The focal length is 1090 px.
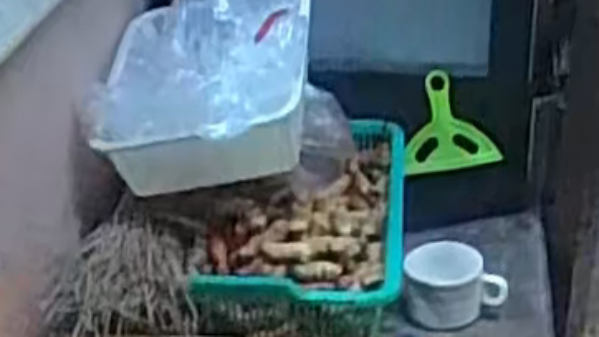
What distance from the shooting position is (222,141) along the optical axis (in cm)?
110.6

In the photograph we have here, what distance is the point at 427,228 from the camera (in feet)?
4.419

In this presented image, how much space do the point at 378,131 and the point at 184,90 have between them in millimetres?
359

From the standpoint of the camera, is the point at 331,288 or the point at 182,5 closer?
the point at 331,288

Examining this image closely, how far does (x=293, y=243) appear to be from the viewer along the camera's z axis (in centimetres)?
114.6

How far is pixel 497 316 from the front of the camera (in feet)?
3.939

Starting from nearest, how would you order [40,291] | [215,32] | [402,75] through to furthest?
[40,291], [215,32], [402,75]

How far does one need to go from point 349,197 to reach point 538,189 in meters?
0.332

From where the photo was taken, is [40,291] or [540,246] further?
[540,246]

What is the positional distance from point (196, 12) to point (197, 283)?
0.413 meters

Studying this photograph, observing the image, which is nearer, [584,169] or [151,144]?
[151,144]

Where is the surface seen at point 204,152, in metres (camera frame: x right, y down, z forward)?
(-0.096, -0.016, 1.122)

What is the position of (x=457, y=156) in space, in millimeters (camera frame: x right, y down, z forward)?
(205, -16, 1414)

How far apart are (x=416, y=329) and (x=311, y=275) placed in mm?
146

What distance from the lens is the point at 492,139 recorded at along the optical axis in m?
1.417

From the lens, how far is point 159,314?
1043mm

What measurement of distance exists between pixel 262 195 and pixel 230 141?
10.1 cm

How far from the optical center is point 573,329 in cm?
149.8

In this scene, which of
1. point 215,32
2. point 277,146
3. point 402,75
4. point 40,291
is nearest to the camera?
point 40,291

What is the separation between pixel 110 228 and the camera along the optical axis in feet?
3.746

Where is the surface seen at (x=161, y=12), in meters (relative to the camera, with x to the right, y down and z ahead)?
(-0.169, -0.191, 1.364)

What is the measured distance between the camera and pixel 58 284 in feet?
3.413

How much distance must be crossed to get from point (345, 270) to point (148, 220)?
21.7 centimetres
